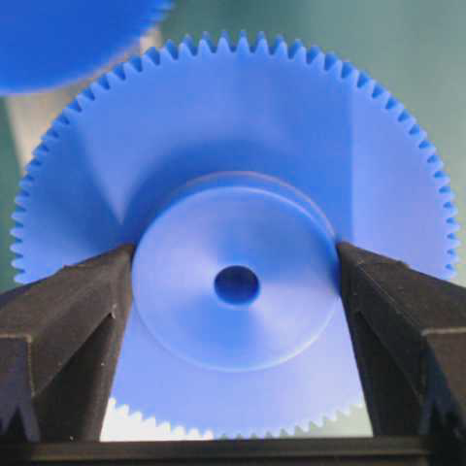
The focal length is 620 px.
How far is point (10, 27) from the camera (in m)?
0.227
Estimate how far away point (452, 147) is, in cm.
28.5
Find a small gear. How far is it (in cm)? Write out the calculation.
Location: (230, 159)
Endpoints: (130, 318), (400, 105)
Size in the image = √((400 - 130)² + (318 - 105)²) = 344 px
Physical size ≈ 8.9 cm
Depth = focal length · physical size / size in the image = 620 · 8.9 / 344 = 16.0 cm
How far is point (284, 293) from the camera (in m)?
0.155
